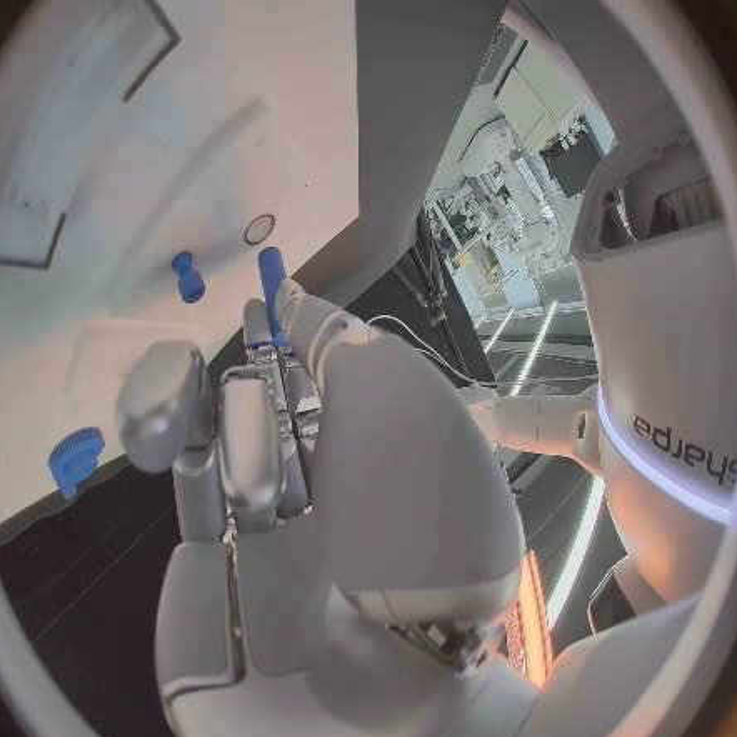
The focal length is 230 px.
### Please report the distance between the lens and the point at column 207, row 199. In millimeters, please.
75 millimeters, roughly.

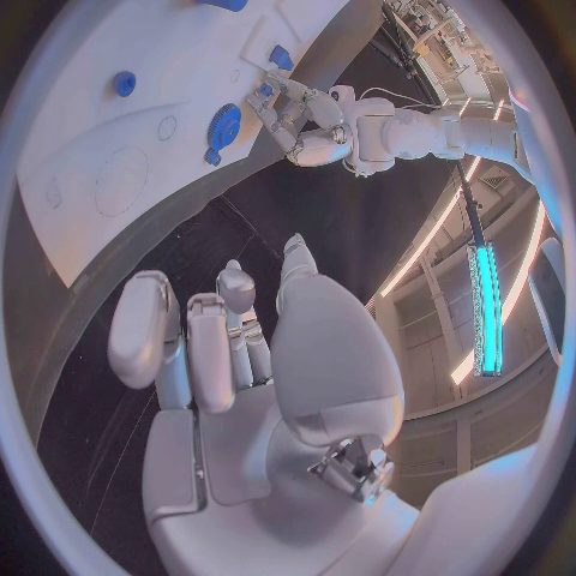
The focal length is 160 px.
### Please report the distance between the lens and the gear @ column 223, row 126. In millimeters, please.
171 millimeters, roughly.

